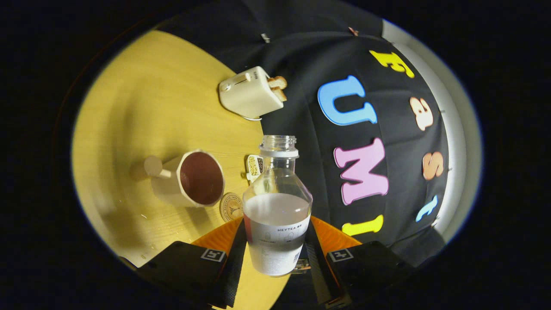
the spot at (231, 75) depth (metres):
0.55
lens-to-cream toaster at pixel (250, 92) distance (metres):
0.38
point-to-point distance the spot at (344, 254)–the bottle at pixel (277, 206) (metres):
0.06
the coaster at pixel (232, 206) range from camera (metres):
0.29
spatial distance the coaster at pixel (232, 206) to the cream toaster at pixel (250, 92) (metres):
0.36
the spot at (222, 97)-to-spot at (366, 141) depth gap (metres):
0.25
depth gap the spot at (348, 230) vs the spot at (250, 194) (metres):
0.59
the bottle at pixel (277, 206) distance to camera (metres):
0.10
